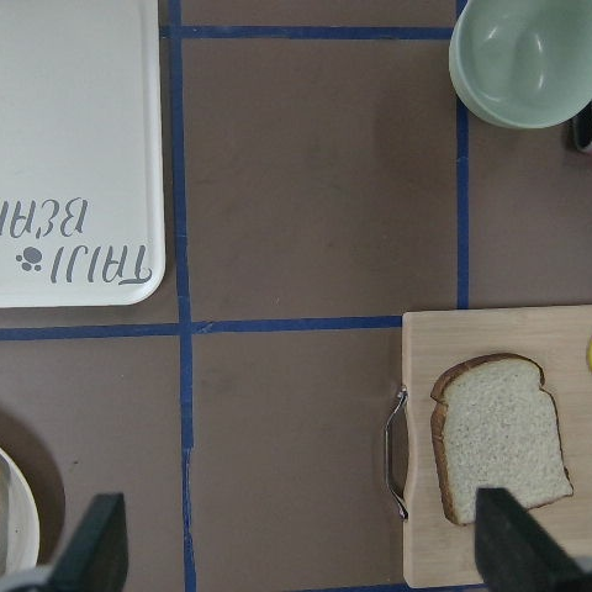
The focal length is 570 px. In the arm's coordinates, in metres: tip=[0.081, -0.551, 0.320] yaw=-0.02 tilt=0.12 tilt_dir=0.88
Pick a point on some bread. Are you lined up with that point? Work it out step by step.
Bread: pixel (501, 439)
Going straight down, the gripper lands at: (240, 360)
Gap right in the image: about 0.219 m
Gap up in the image: about -0.073 m
Image right, in the arm's axes = (cos(yaw), sin(yaw)) = (cos(-0.02), sin(-0.02)) = (1.000, -0.020)
Image up, in the arm's axes = (-sin(yaw), cos(yaw)) = (0.020, 1.000)
Move = gap right * image right + gap up * image up = 0.219 * (1.000, -0.020) + (-0.073) * (0.020, 1.000) = (0.218, -0.077) m
Target = tip + move = (0.081, -0.551) + (0.218, -0.077) = (0.299, -0.628) m
Length of the move = sqrt(0.218^2 + (-0.077)^2) = 0.231 m
Lined up (within 0.02 m)? 0.231 >= 0.02, so no
